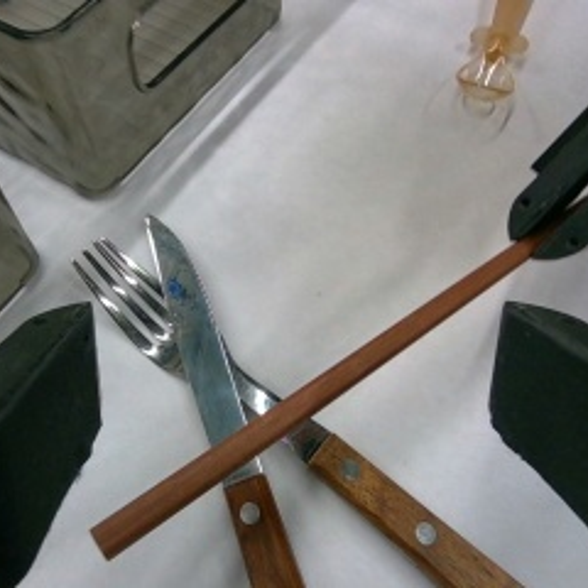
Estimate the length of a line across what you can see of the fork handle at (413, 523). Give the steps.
Physical span: about 1.3 cm
Edge pixels: (397, 544), (425, 510)
Span in pixels = sqrt((425 - 397)^2 + (544 - 510)^2) = 44 px
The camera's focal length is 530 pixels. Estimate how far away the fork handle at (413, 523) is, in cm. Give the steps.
Distance from the camera = focal length * physical span / span in pixels = 530 * 1.3 / 44 = 15.7 cm
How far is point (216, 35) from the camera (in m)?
0.228
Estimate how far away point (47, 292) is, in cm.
19.8
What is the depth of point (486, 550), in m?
0.158
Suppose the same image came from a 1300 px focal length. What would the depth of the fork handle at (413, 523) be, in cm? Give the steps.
Distance from the camera = focal length * physical span / span in pixels = 1300 * 1.3 / 44 = 38.4 cm
